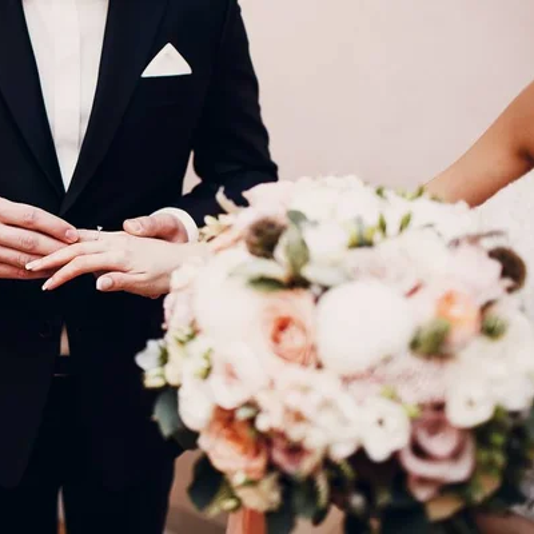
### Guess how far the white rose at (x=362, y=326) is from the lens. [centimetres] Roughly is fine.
71 centimetres

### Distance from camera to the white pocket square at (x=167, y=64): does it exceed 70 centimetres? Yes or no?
yes

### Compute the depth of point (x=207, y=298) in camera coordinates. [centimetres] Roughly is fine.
77 centimetres

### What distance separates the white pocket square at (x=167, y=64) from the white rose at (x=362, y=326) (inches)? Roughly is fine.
20 inches

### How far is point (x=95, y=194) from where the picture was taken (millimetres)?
1133 millimetres

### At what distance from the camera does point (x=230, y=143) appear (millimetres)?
1230 millimetres

